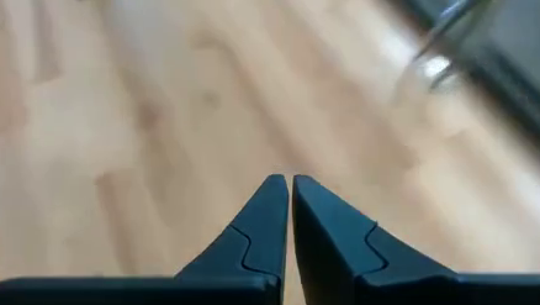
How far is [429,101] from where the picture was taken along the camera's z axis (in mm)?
429

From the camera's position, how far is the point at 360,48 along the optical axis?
46.1 cm

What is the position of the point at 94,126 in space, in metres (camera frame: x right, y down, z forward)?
(-0.168, -0.025, 0.376)

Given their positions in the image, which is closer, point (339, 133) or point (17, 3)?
point (339, 133)

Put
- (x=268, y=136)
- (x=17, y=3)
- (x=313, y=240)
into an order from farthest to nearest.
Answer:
1. (x=17, y=3)
2. (x=268, y=136)
3. (x=313, y=240)

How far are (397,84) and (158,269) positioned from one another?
30.6cm

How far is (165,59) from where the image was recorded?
426 millimetres

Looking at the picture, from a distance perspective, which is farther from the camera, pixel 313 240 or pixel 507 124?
pixel 507 124

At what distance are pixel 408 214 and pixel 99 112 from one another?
0.304 meters

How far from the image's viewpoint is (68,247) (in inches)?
12.55

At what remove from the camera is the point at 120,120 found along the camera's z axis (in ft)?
1.255

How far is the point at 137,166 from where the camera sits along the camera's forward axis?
0.360 m

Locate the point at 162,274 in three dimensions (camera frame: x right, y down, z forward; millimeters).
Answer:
(-84, 94, 315)

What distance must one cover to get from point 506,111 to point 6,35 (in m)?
0.548

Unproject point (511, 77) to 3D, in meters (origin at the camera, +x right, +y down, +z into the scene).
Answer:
(0.267, -0.084, 0.444)

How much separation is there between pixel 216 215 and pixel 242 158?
60 mm

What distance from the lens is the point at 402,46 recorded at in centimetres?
46.9

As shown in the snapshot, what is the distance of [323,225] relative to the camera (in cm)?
7.6

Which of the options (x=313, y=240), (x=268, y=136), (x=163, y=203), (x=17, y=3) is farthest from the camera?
(x=17, y=3)

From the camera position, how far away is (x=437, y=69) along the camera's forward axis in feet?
1.420

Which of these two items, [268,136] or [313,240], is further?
[268,136]

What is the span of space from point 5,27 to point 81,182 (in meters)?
0.227

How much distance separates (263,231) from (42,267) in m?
0.303
